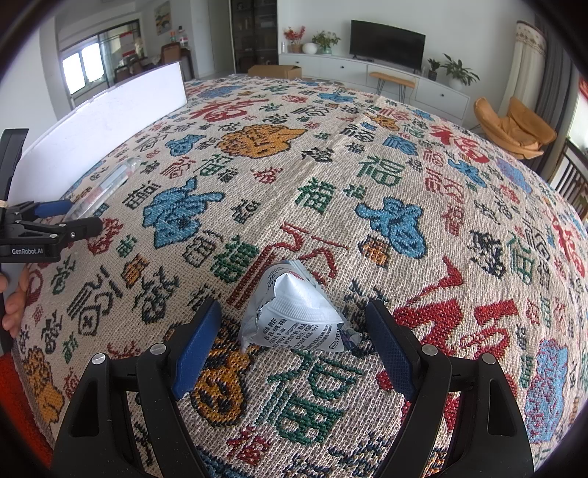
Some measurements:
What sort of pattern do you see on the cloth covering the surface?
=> It has colourful character-like symbols and small figures on a beige background.
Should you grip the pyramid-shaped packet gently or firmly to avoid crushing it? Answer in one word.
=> Gently
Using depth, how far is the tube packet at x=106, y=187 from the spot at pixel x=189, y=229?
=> 14.1 cm
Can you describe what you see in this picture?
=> A pale packet sits on a cloth-covered surface between two gripper fingers, with another gripper at the left and a living room with a TV and a chair in the background.
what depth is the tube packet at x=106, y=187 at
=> 18.3 cm
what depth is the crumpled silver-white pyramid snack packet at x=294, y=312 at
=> 8.3 cm
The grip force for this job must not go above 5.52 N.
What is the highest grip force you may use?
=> 5.52 N
